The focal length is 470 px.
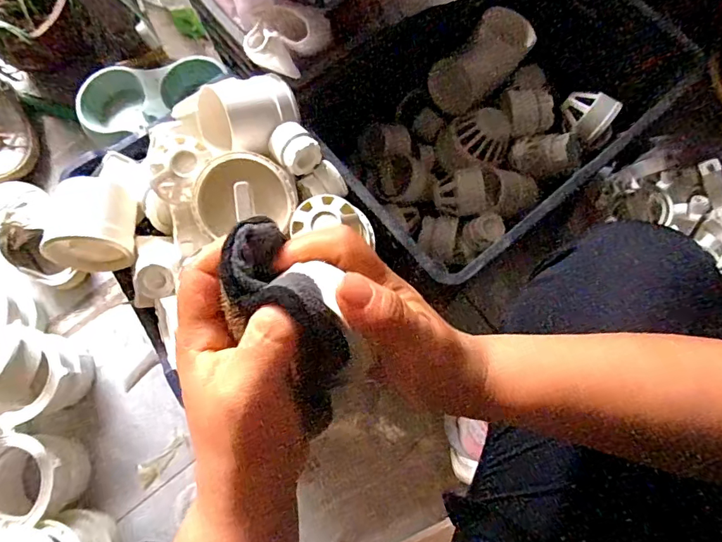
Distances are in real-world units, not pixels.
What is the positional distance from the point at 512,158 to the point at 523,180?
0.041m

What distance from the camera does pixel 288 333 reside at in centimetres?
19.7

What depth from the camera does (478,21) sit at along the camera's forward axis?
75.1 cm

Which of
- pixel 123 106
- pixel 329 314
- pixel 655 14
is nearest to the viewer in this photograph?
pixel 329 314

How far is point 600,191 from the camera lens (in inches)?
26.42

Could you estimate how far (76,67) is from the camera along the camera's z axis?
2.876 ft

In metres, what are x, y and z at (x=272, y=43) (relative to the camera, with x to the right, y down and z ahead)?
(-0.113, -0.290, 0.589)

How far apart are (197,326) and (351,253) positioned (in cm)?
8.0

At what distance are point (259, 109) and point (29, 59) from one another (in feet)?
1.961

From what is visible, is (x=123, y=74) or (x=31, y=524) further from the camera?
(x=123, y=74)

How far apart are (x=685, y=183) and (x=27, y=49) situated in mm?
1125

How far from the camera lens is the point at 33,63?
864 millimetres

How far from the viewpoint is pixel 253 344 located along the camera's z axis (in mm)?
195

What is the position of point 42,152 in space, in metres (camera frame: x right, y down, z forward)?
(-0.631, -0.236, 0.920)

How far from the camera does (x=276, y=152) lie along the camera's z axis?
593 mm

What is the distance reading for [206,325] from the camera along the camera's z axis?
22.1 cm

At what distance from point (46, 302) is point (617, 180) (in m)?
0.971

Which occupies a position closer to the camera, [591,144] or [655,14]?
[655,14]

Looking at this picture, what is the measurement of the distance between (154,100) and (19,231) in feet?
1.087

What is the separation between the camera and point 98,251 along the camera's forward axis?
643mm

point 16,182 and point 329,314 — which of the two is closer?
point 329,314

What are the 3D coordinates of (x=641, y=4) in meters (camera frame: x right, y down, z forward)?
(0.387, -0.368, 0.642)

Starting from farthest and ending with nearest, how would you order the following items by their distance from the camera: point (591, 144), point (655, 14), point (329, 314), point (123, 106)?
point (123, 106) > point (591, 144) > point (655, 14) > point (329, 314)
